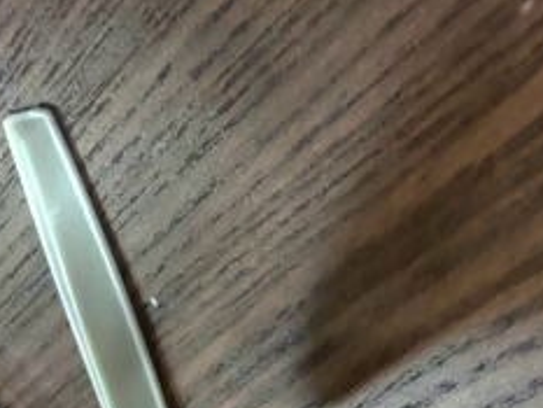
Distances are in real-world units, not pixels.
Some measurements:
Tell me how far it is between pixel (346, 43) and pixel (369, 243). 0.9 inches
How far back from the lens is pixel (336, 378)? 3.9 inches
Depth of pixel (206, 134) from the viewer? 3.5 inches
